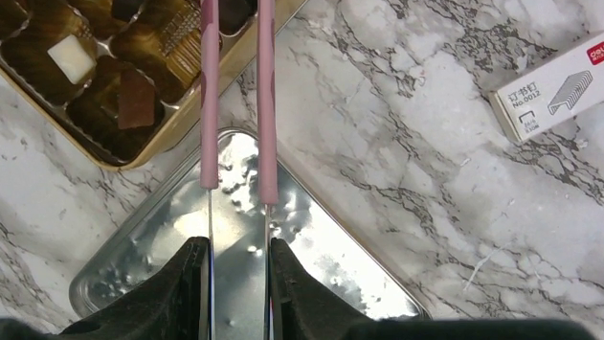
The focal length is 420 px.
the small white staple box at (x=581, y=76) forward separation from the fingertips along the gripper's axis (millimeters)	90
lateral correction for the small white staple box	right
